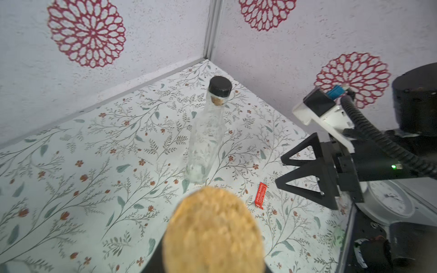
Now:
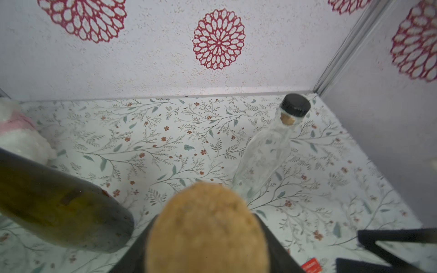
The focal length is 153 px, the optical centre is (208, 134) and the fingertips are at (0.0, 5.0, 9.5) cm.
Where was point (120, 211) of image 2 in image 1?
out of view
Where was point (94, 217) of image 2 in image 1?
out of view
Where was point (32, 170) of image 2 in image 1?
out of view
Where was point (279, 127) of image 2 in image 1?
[213, 109]
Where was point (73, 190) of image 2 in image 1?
out of view
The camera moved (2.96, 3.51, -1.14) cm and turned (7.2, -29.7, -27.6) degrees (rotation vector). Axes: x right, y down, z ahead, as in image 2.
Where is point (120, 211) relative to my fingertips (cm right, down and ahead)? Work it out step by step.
Match in image 1: out of view, so can't triangulate
Estimated depth: about 27.0 cm
Right of the camera: about -15.4 cm
Down from the camera: about 12.7 cm
Offset = (right, down, depth) - fingertips = (-15.4, 12.7, 27.0) - (0.0, 5.0, 9.5) = (-15.4, 7.7, 17.5) cm
Between the fingers? no
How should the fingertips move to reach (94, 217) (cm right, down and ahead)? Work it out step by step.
Match in image 1: out of view, so can't triangulate
Estimated depth: about 20.6 cm
Right of the camera: about -15.2 cm
Down from the camera: about 10.5 cm
Offset = (right, down, depth) - fingertips = (-15.2, 10.5, 20.6) - (0.0, 5.0, 9.5) = (-15.2, 5.5, 11.1) cm
Between the fingers? no
